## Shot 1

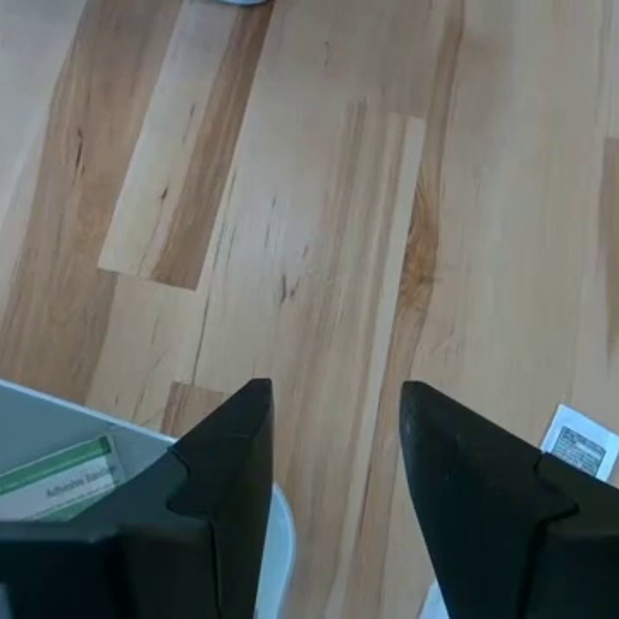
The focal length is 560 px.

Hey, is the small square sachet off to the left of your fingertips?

Nope

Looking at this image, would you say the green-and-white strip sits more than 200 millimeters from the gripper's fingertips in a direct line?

Nope

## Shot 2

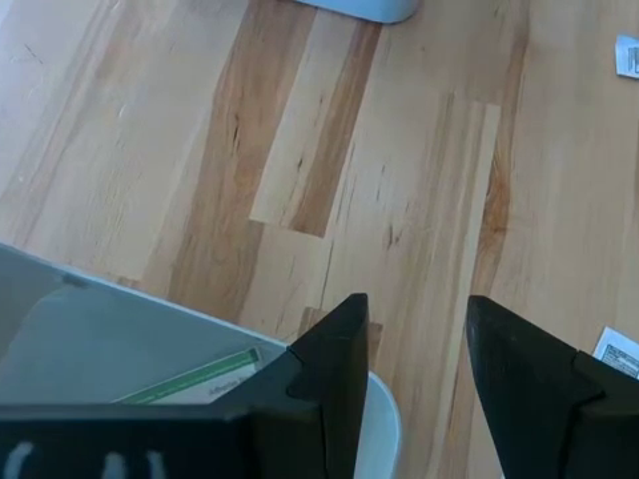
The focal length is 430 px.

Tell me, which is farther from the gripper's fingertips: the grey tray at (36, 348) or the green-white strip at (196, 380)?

grey tray

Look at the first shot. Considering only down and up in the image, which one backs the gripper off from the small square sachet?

up

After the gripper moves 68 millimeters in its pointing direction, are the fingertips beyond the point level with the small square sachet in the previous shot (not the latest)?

Nope

